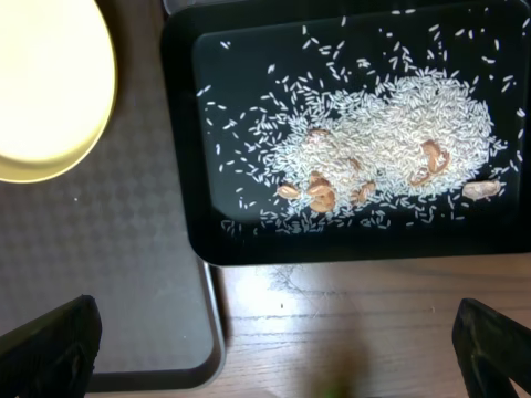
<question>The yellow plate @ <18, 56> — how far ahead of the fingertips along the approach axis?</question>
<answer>Roughly 23.8 cm ahead of the tips.</answer>
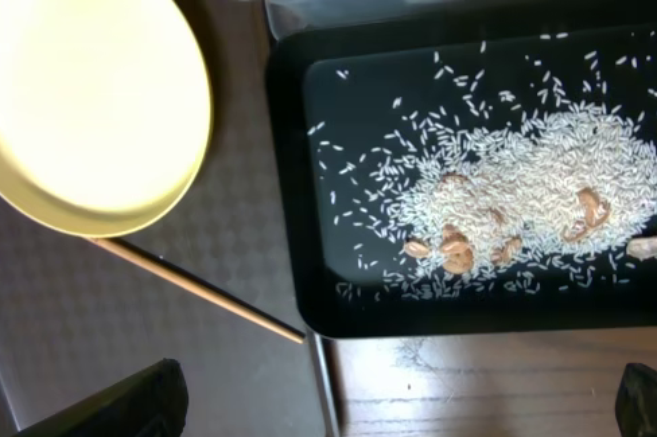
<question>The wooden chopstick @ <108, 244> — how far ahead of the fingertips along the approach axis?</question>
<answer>Roughly 21.9 cm ahead of the tips.</answer>
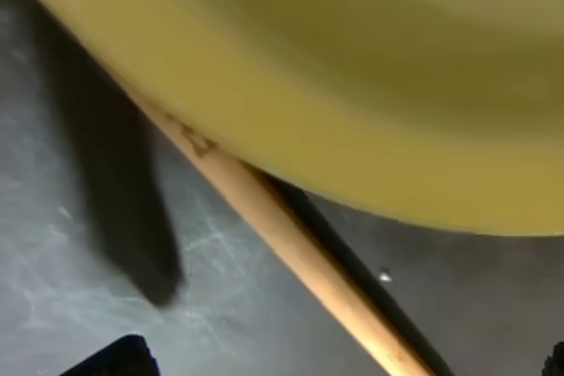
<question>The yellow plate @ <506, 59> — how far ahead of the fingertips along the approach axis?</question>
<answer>Roughly 2.3 cm ahead of the tips.</answer>
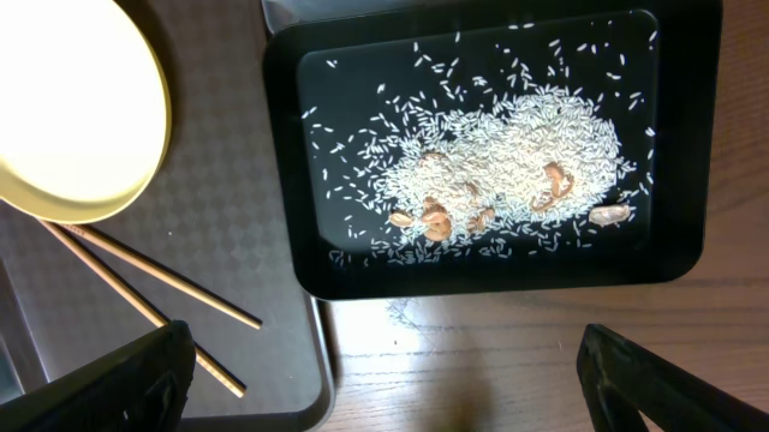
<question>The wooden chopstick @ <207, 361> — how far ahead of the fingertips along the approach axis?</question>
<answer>Roughly 18.9 cm ahead of the tips.</answer>
